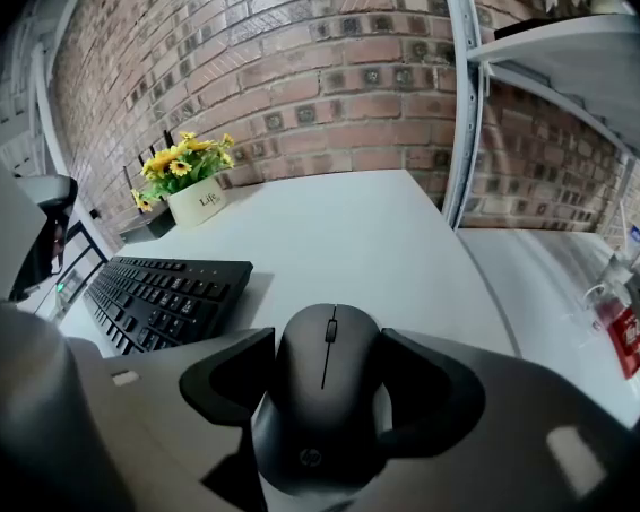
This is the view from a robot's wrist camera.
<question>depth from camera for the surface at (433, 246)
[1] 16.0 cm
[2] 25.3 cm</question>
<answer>1</answer>
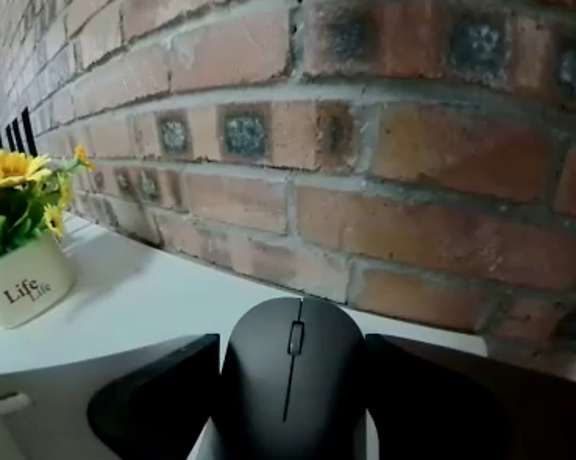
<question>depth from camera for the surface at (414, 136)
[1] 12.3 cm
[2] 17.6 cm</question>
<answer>1</answer>
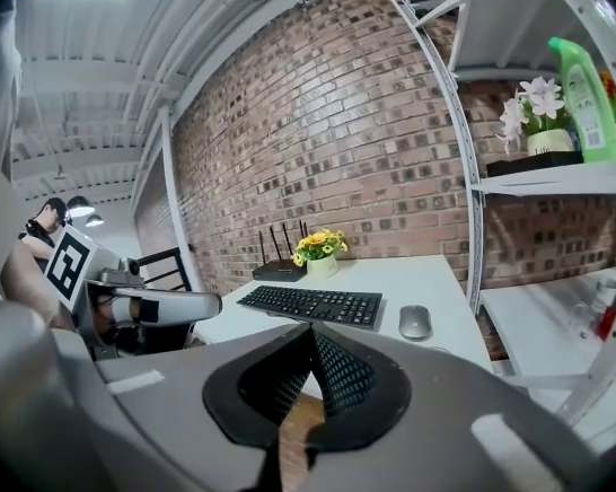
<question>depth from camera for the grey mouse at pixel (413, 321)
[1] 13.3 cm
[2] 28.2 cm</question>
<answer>2</answer>
